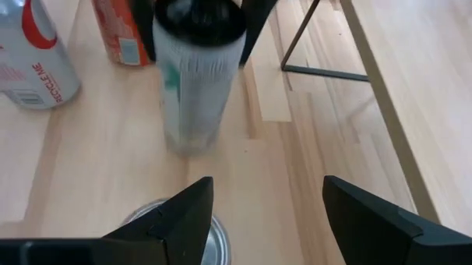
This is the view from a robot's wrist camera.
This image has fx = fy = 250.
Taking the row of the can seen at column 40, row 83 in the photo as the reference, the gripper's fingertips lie below it.
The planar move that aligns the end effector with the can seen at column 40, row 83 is 20cm to the left and 3cm up.
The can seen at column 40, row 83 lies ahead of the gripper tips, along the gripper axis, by 13cm.
